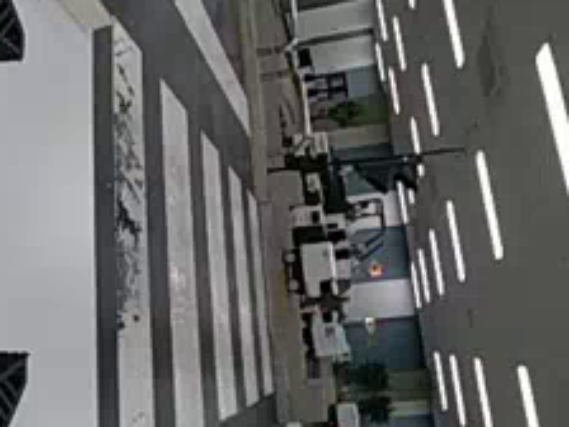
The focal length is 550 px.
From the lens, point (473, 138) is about 6.9 m away.
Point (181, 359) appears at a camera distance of 3.3 m.
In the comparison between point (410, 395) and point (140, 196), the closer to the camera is point (140, 196).
